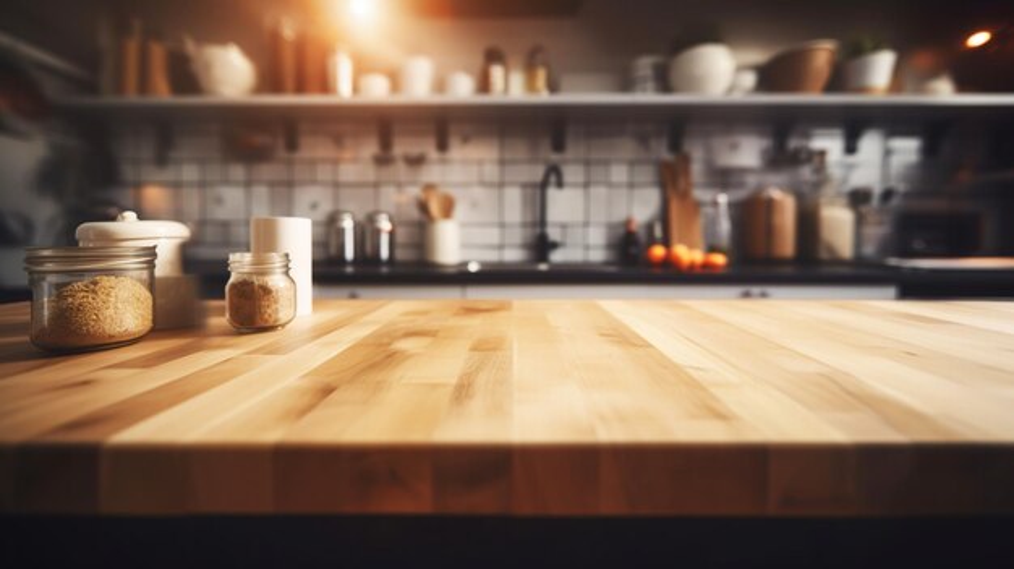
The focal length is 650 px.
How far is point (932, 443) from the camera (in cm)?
35.7
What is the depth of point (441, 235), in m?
1.86
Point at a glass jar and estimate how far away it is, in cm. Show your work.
Position in the image: (89, 295)
Endpoints: (33, 303), (153, 286)
Apparent span = sqrt((153 - 33)^2 + (303 - 286)^2) = 121 px
Actual span: about 10.0 cm
Distance from the camera = focal length * actual span / apparent span = 650 * 10.0 / 121 = 53.7 cm
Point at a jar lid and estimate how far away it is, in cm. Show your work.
Position in the image: (88, 258)
Endpoints: (25, 260), (154, 258)
Apparent span = sqrt((154 - 25)^2 + (260 - 258)^2) = 129 px
Actual span: about 10.6 cm
Distance from the camera = focal length * actual span / apparent span = 650 * 10.6 / 129 = 53.4 cm
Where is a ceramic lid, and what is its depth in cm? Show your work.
Position in the image: (130, 229)
Endpoints: (75, 232), (188, 227)
Apparent span = sqrt((188 - 75)^2 + (232 - 227)^2) = 113 px
Actual span: about 10.8 cm
Distance from the camera = focal length * actual span / apparent span = 650 * 10.8 / 113 = 62.1 cm
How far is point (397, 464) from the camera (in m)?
0.35
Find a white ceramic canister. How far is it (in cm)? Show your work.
Position in the image: (166, 263)
Endpoints: (117, 218), (200, 320)
Apparent span = sqrt((200 - 117)^2 + (320 - 218)^2) = 132 px
Actual span: about 13.2 cm
Distance from the camera = focal length * actual span / apparent span = 650 * 13.2 / 132 = 65.0 cm
